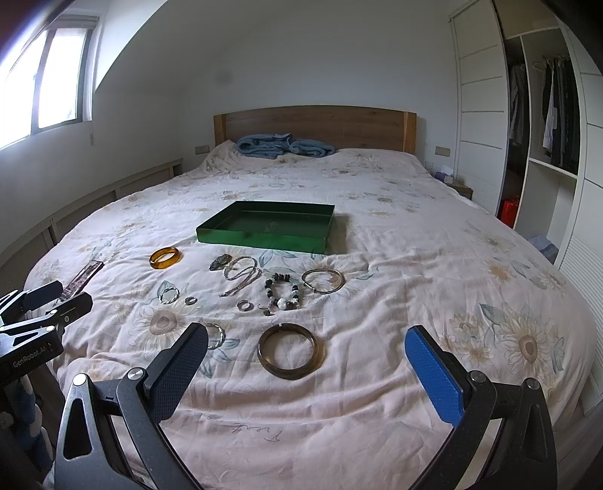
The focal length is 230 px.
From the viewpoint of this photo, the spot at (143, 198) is 91.4 cm away.
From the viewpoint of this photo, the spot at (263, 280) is 38.2 cm away.
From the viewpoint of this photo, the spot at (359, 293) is 35.2 cm away.
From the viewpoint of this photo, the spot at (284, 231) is 54.8 cm away.
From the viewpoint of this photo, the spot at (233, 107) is 179.5 cm away.
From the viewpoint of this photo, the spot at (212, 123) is 187.8 cm away.
